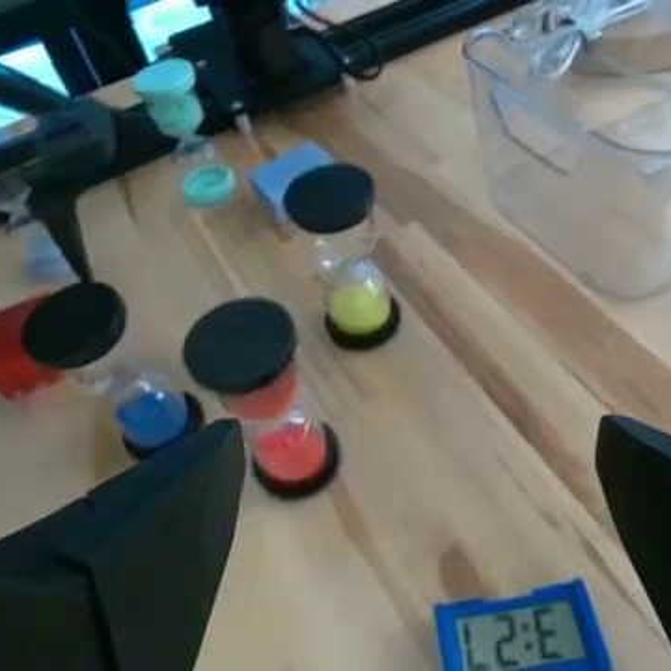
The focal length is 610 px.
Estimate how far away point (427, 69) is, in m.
0.561
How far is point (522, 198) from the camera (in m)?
0.381
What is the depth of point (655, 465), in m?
0.089
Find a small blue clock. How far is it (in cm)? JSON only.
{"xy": [517, 630], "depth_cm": 23.7}
